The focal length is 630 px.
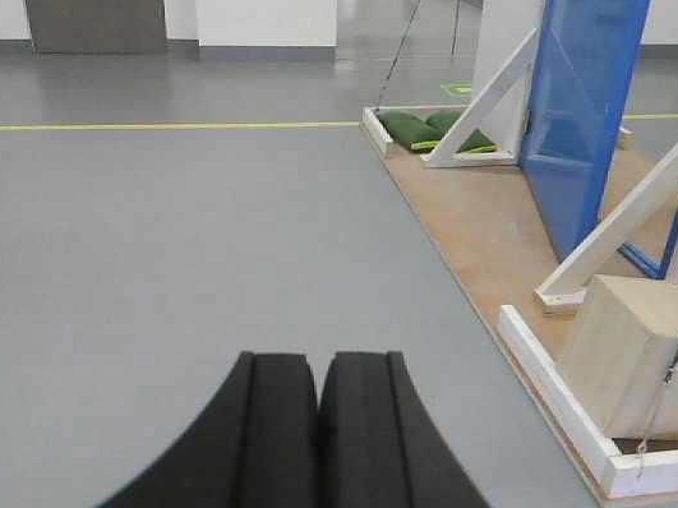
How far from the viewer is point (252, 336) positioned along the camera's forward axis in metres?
1.618

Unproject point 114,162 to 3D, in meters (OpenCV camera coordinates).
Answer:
(-0.956, -0.388, 2.655)

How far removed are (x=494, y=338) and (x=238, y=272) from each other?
0.766 m

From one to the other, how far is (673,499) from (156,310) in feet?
4.143

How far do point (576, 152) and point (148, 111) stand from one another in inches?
89.80

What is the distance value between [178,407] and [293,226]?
925 millimetres

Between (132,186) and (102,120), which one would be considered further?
(102,120)

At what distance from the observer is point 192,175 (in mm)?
2559

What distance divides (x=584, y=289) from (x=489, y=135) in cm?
136.0

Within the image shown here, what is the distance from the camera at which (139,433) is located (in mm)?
1314

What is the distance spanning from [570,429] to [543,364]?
155 millimetres

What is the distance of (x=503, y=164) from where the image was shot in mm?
2707

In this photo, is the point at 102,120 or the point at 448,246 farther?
the point at 102,120

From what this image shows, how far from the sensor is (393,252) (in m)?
2.043

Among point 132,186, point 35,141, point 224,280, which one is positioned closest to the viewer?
point 224,280

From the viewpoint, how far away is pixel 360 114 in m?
3.375

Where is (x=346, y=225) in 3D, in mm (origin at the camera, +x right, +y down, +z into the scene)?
(26, -100, 2203)

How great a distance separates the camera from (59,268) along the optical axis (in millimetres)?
1888

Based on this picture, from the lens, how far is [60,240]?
203.8 cm

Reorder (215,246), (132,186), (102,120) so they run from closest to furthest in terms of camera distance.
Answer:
(215,246), (132,186), (102,120)

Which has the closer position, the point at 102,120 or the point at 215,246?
the point at 215,246

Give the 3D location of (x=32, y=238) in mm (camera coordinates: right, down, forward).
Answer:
(-1004, -52, 2050)

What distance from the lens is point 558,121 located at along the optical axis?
210.7 cm
